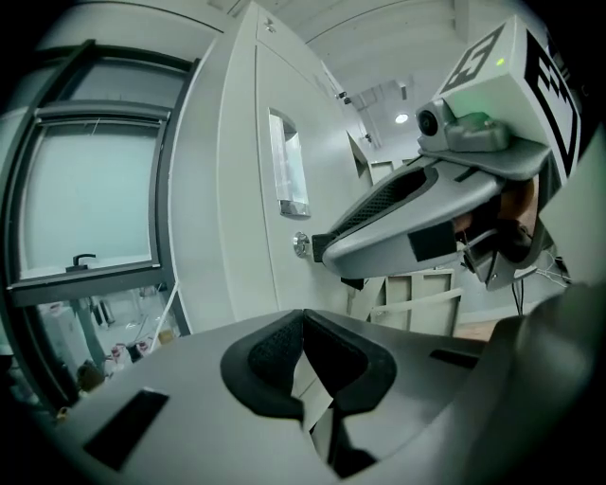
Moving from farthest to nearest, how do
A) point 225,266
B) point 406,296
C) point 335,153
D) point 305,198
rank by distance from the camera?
point 406,296, point 335,153, point 305,198, point 225,266

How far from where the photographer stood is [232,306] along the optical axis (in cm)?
8.6

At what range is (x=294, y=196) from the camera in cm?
12.4

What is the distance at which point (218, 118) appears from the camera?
0.08 m

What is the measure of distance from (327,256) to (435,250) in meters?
0.06

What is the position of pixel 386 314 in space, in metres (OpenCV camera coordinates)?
(0.204, 0.181, 0.297)

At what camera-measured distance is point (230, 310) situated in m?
0.09

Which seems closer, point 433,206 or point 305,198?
point 433,206

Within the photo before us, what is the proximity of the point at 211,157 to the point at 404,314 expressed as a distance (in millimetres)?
444

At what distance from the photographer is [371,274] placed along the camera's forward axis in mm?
77

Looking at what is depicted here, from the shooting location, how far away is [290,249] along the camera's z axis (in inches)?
4.56

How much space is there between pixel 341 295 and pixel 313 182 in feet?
0.48

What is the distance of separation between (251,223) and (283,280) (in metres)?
0.05

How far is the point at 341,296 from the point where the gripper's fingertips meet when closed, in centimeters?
8.6

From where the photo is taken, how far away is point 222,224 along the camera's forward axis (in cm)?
7.9

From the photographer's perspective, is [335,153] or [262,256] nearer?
[262,256]

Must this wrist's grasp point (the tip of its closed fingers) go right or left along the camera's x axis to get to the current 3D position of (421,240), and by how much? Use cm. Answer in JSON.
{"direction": "right", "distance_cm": 4.5}

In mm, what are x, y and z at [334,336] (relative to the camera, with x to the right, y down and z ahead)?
(18, 53, 70)

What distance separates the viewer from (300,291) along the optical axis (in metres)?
0.12

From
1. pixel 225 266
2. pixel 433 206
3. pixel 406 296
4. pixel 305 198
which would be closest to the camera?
pixel 433 206

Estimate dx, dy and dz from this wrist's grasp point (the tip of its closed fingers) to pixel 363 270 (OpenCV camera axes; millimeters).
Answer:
(27, -36, -31)

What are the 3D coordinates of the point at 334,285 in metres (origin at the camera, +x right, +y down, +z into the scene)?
(0.039, 0.055, 0.170)

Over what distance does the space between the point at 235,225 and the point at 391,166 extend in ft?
2.16

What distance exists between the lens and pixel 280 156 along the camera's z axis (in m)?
0.12

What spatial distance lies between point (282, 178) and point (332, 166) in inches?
4.80

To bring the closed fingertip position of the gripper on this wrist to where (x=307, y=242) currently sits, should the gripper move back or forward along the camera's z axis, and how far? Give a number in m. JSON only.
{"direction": "forward", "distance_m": 0.022}

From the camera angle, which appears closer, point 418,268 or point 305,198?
point 418,268
